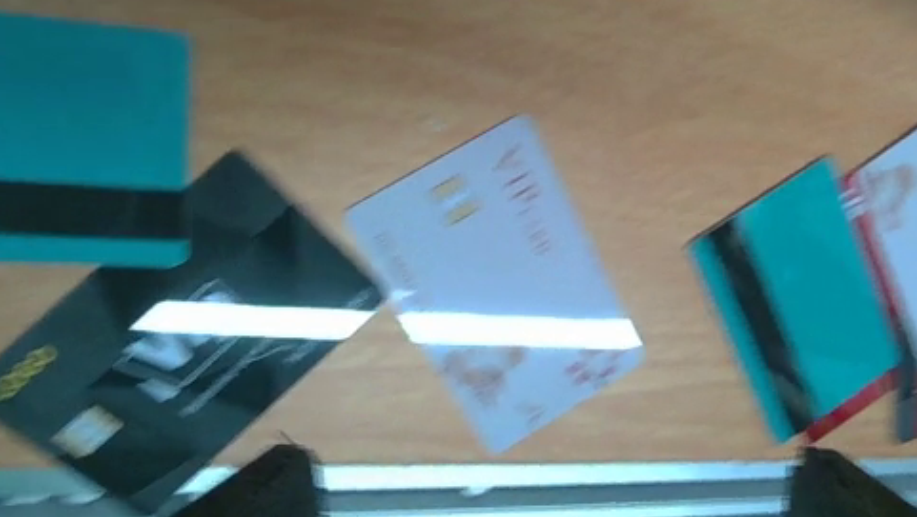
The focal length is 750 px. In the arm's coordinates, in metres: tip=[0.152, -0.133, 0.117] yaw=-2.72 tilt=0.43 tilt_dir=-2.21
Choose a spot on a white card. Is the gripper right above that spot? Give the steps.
White card: at (481, 254)
Where the gripper would land: (402, 257)
Error right in the image ≈ 0.021 m
Error up in the image ≈ 0.000 m
Image right, in the arm's axes = (cos(yaw), sin(yaw)) = (cos(-2.72), sin(-2.72)) = (-0.912, -0.409)
Image up, in the arm's axes = (-sin(yaw), cos(yaw)) = (0.409, -0.912)
Move = error right × image right + error up × image up = 0.021 × (-0.912, -0.409) + 0.000 × (0.409, -0.912) = (-0.019, -0.009) m
Goal = tip + move = (0.152, -0.133) + (-0.019, -0.009) = (0.133, -0.142) m
Distance to move = √((-0.019)² + (-0.009)²) = 0.021 m
Lined up (within 0.02 m)? 0.021 ≥ 0.02, so no
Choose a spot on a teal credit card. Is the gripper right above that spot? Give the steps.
Teal credit card: at (65, 111)
Where the gripper would land: (402, 257)
Error right in the image ≈ -0.072 m
Error up in the image ≈ 0.040 m
Image right, in the arm's axes = (cos(yaw), sin(yaw)) = (cos(-2.72), sin(-2.72)) = (-0.912, -0.409)
Image up, in the arm's axes = (-sin(yaw), cos(yaw)) = (0.409, -0.912)
Move = error right × image right + error up × image up = -0.072 × (-0.912, -0.409) + 0.040 × (0.409, -0.912) = (0.082, -0.007) m
Goal = tip + move = (0.152, -0.133) + (0.082, -0.007) = (0.234, -0.140) m
Distance to move = √(0.082² + (-0.007)²) = 0.082 m
Lined up (within 0.02 m)? 0.082 ≥ 0.02, so no
